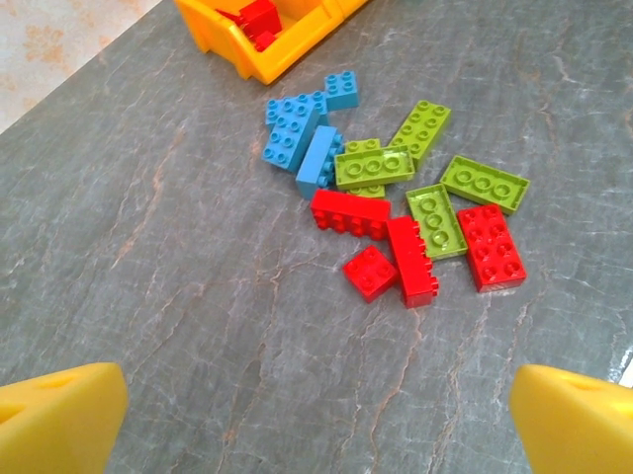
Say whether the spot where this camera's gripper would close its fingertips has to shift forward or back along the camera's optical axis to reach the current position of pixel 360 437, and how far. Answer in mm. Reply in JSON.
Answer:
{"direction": "forward", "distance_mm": 173}

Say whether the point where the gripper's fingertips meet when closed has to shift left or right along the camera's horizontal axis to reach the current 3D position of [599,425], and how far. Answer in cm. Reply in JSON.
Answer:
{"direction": "right", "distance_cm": 4.8}

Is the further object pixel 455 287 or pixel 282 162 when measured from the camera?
pixel 282 162

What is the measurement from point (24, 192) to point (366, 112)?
1.339ft

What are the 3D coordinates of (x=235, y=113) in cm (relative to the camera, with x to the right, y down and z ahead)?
(-8.6, -14.2, 44.1)

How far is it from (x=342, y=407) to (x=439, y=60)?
35.7 cm

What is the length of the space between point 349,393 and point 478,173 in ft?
0.69

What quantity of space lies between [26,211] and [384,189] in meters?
0.40

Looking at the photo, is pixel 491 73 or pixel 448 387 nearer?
pixel 448 387

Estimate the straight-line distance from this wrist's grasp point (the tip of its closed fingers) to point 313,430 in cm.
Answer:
20.8

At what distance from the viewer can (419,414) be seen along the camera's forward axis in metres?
0.27

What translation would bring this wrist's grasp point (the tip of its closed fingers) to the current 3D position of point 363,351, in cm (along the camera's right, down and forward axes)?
(3.8, 5.1, 19.9)

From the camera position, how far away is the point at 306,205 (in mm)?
363

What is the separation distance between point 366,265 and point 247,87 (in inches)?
10.90

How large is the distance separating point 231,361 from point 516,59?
1.306ft

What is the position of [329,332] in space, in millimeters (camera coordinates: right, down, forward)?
(14, 74, 304)

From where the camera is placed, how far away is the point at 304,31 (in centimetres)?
42.0

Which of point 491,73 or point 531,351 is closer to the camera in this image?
point 531,351

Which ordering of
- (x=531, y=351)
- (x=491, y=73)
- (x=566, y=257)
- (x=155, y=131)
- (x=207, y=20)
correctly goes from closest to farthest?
(x=531, y=351) → (x=566, y=257) → (x=491, y=73) → (x=207, y=20) → (x=155, y=131)

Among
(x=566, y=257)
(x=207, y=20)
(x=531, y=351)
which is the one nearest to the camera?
(x=531, y=351)

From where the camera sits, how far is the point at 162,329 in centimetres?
33.6

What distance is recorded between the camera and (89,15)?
1.812ft

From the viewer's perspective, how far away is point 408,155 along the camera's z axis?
32.5 centimetres

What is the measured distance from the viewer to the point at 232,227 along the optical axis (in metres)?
0.37

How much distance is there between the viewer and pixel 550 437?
80mm

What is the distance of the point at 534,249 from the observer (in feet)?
0.98

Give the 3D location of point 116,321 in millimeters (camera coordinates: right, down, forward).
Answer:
(-177, 76, 349)
